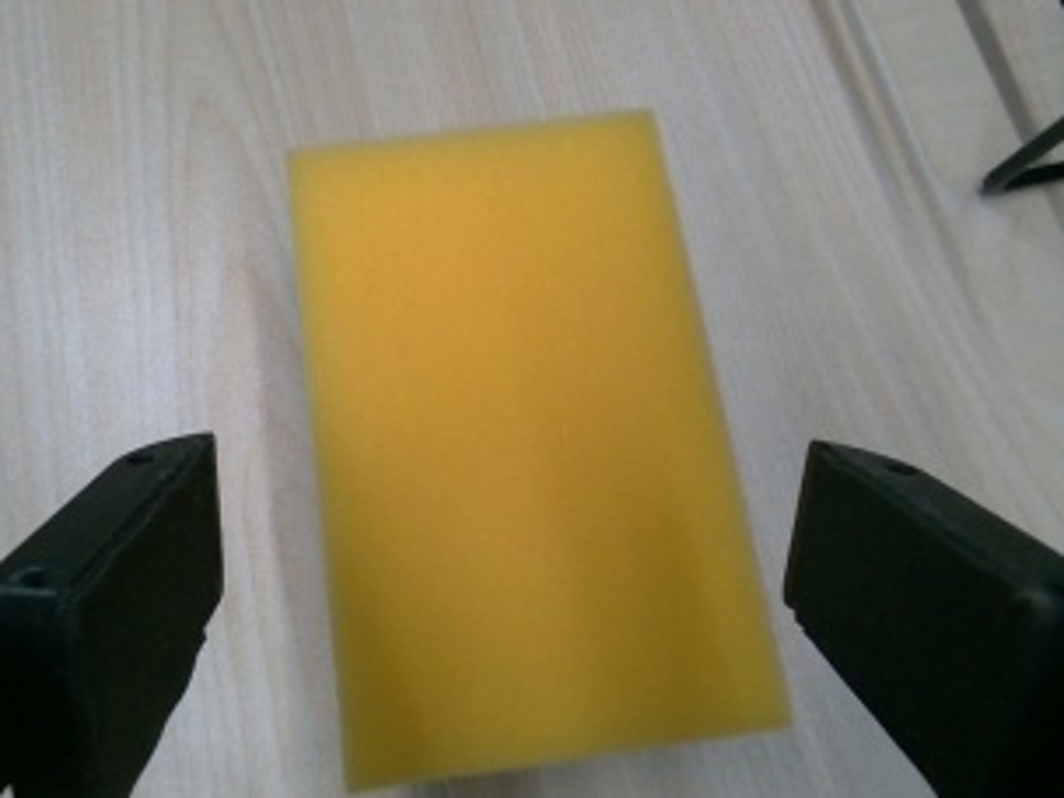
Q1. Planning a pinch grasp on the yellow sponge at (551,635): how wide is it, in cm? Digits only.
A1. 6.8

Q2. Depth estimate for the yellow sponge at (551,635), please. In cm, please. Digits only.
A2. 12.0

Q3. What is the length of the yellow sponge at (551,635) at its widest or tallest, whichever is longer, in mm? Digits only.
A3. 108

